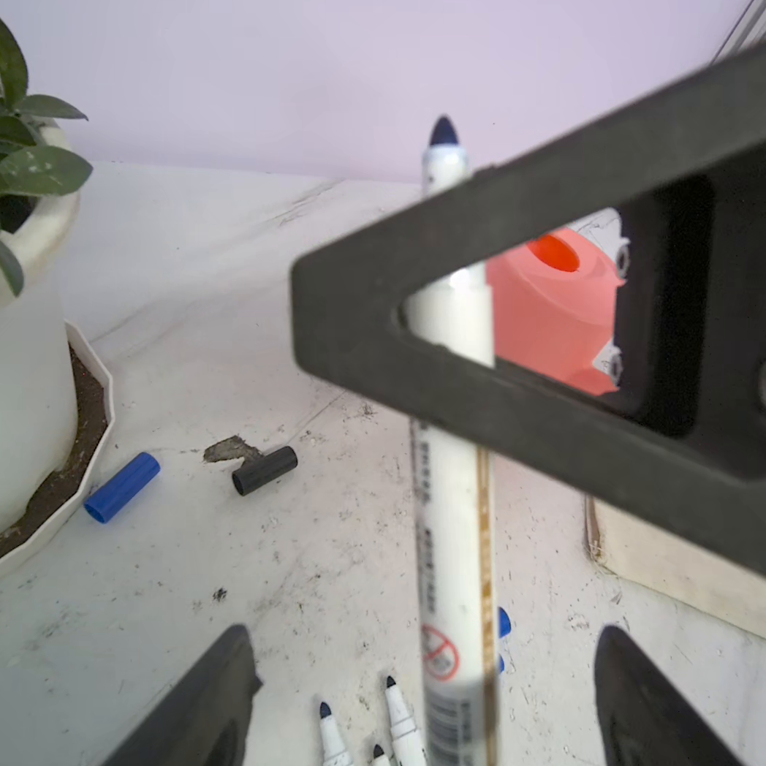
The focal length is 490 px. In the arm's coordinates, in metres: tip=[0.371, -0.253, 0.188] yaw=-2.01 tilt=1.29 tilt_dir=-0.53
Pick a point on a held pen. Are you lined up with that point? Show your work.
Held pen: pixel (454, 550)
Where the gripper would land if it went straight down: (425, 660)
Gap right in the image ≈ -0.006 m, ignoring height (the point only appears right of the landing spot because of the viewpoint)
Gap up in the image ≈ 0.004 m
Image right, in the arm's axes = (cos(yaw), sin(yaw)) = (cos(-2.01), sin(-2.01)) = (-0.425, -0.905)
Image up, in the arm's axes = (-sin(yaw), cos(yaw)) = (0.905, -0.425)
Move = gap right * image right + gap up * image up = -0.006 * (-0.425, -0.905) + 0.004 * (0.905, -0.425) = (0.006, 0.004) m
Target = tip + move = (0.371, -0.253) + (0.006, 0.004) = (0.377, -0.249) m
Length of the move = sqrt(0.006^2 + 0.004^2) = 0.007 m
Lined up (within 0.02 m)? 0.007 < 0.02, so yes
